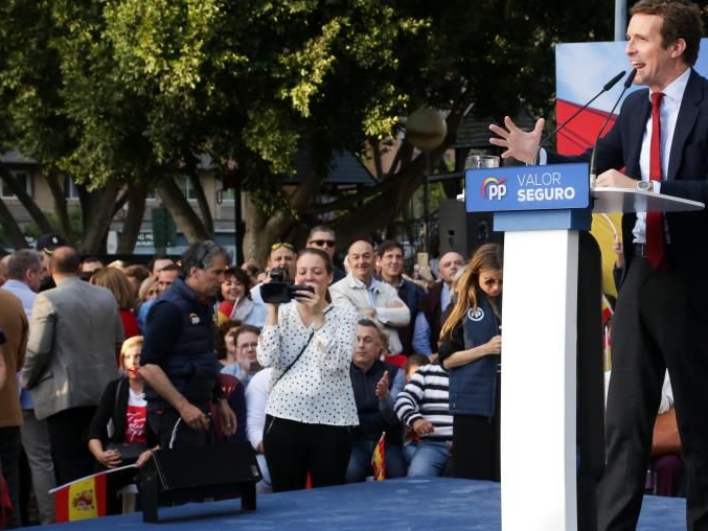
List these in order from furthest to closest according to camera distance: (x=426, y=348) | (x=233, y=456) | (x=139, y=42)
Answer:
(x=139, y=42) > (x=426, y=348) > (x=233, y=456)

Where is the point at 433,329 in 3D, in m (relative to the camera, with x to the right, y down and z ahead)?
(0.58, 0.47, 11.63)

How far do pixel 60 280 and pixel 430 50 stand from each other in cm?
1411

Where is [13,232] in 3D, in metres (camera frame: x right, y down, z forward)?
(-6.73, -0.65, 31.57)

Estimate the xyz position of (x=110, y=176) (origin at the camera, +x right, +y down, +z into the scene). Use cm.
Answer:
(-362, -133, 2371)

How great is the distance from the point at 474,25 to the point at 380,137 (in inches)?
87.0

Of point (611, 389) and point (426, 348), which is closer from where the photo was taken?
point (611, 389)

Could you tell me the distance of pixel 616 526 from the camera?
5287 millimetres

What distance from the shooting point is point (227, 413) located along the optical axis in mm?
9058

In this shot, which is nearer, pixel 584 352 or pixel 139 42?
pixel 584 352

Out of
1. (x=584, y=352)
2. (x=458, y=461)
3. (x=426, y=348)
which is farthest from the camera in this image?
(x=426, y=348)

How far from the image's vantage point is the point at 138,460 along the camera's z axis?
344 inches

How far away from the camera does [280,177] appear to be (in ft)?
83.7

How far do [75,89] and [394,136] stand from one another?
16.2ft

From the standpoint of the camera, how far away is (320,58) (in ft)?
71.2

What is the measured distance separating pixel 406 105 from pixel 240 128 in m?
2.58

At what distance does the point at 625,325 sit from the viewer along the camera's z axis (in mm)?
5348

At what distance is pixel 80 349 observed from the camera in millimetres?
9430

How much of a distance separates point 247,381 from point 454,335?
1477mm

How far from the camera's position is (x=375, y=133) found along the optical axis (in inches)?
883

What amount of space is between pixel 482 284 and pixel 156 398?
203 centimetres

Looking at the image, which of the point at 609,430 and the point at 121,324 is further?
the point at 121,324

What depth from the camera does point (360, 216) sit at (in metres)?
27.7
